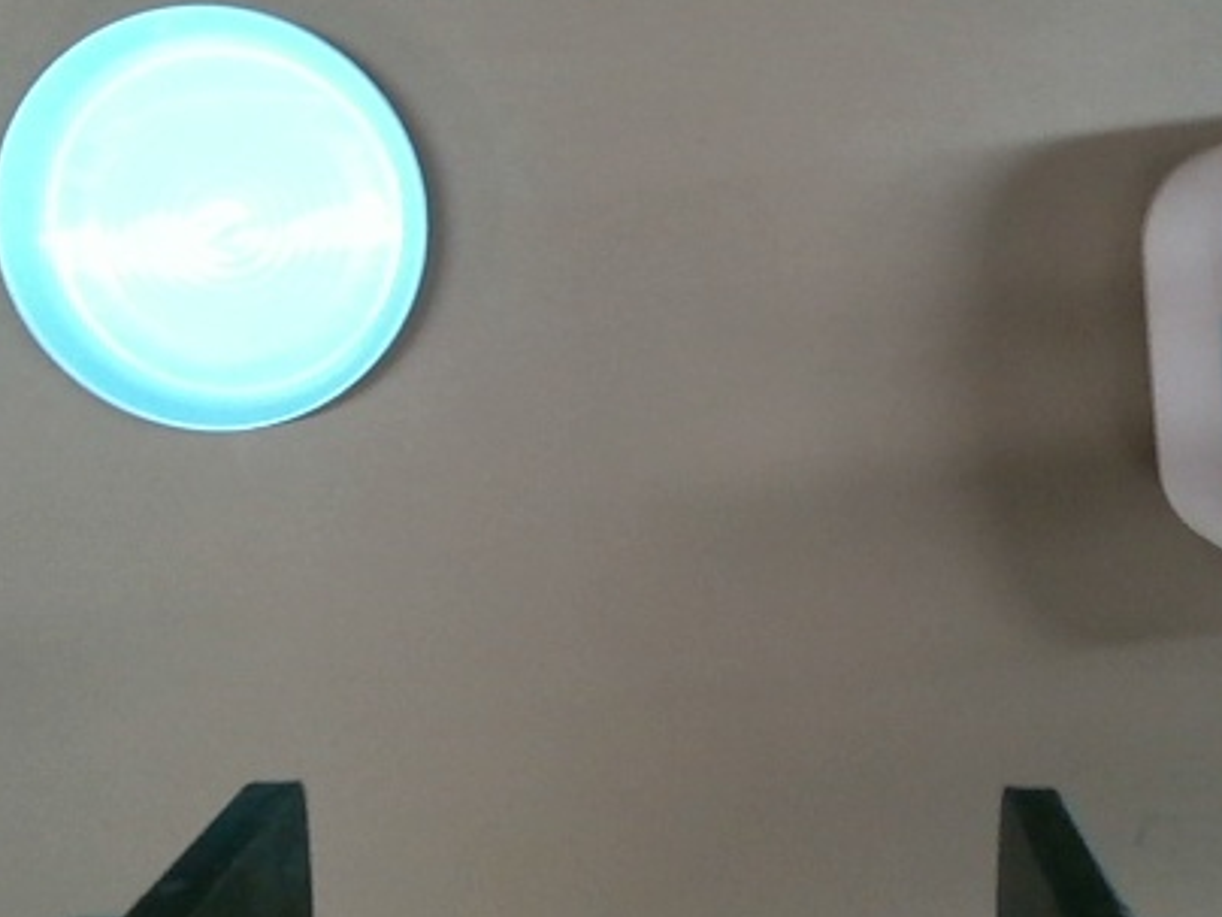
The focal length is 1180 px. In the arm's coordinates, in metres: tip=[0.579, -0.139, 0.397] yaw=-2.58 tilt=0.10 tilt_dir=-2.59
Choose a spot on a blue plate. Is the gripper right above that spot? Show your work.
Blue plate: at (210, 201)
Where the gripper would land: (621, 467)
Error right in the image ≈ -0.180 m
Error up in the image ≈ 0.127 m
Image right, in the arm's axes = (cos(yaw), sin(yaw)) = (cos(-2.58), sin(-2.58)) = (-0.846, -0.533)
Image up, in the arm's axes = (-sin(yaw), cos(yaw)) = (0.533, -0.846)
Move = error right × image right + error up × image up = -0.180 × (-0.846, -0.533) + 0.127 × (0.533, -0.846) = (0.220, -0.012) m
Target = tip + move = (0.579, -0.139) + (0.220, -0.012) = (0.799, -0.151) m
Length of the move = √(0.220² + (-0.012)²) = 0.220 m
Lined up (within 0.02 m)? 0.220 ≥ 0.02, so no
